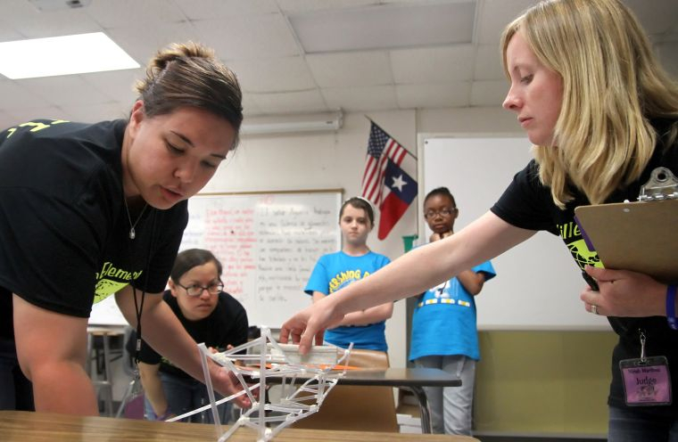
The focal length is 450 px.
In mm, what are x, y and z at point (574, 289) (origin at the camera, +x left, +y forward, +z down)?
(-1638, 3152, 474)

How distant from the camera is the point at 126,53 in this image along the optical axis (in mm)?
3268

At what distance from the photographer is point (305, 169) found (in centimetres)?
427

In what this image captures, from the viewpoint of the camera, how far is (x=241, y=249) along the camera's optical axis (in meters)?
4.20

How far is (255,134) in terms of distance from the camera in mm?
4344

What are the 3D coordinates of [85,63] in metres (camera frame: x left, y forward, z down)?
(1.90, 3.40, -1.18)

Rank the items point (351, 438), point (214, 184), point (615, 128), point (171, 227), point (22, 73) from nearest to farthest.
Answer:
point (351, 438) → point (615, 128) → point (171, 227) → point (22, 73) → point (214, 184)

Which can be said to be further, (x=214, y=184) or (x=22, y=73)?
(x=214, y=184)

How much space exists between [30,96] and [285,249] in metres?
2.56

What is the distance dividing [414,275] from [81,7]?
284 centimetres

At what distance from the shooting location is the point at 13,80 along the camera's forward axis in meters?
3.65

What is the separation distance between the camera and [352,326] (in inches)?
91.7

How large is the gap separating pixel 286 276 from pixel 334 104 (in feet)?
5.29

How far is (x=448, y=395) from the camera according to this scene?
2.51m

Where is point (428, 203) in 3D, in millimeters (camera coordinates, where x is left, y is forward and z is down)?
(-541, 2738, -105)

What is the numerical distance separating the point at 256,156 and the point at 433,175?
1.81 metres

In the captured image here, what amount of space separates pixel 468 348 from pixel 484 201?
128 centimetres

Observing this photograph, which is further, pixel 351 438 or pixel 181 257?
pixel 181 257

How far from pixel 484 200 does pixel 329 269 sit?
1.45 metres

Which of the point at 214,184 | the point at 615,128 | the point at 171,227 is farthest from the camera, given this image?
the point at 214,184

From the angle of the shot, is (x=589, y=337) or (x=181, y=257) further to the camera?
(x=589, y=337)

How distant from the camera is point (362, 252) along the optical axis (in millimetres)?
2693

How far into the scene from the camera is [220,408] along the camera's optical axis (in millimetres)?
2027
